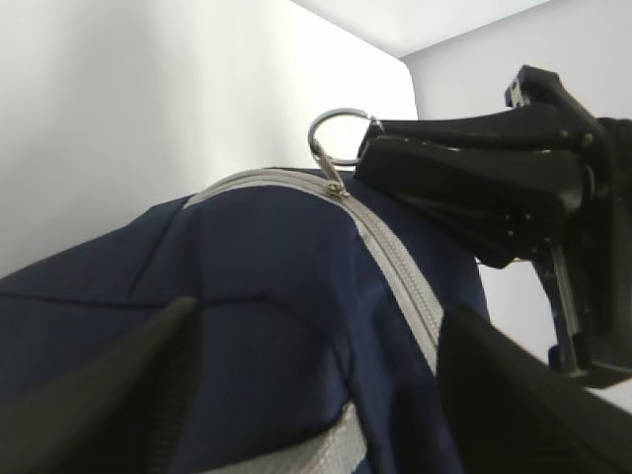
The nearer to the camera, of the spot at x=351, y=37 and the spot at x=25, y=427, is the spot at x=25, y=427.
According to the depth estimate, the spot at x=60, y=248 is 28 cm from the camera.
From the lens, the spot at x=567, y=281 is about 17 cm away.
